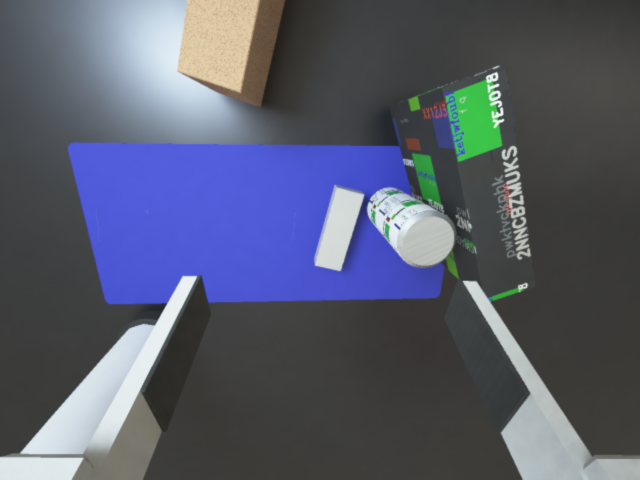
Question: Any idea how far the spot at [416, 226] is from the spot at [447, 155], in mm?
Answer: 62

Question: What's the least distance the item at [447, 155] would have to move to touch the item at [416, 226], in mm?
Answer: 8

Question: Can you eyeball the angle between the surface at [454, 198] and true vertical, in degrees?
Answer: 0

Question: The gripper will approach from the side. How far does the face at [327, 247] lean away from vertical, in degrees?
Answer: 89

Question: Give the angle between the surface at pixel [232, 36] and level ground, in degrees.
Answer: 0

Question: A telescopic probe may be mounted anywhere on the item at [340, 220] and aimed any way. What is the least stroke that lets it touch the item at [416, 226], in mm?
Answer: 13

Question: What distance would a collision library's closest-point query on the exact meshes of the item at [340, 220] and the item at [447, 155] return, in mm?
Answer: 60

